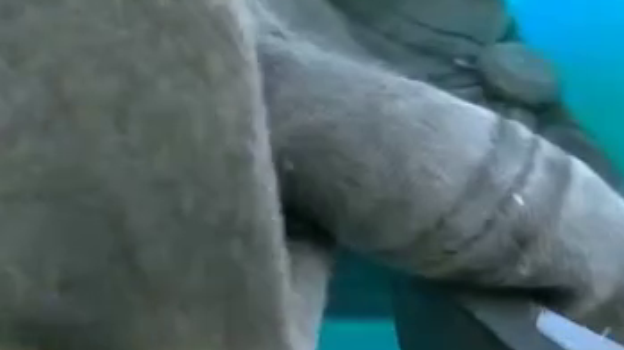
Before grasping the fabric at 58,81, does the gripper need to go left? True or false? true
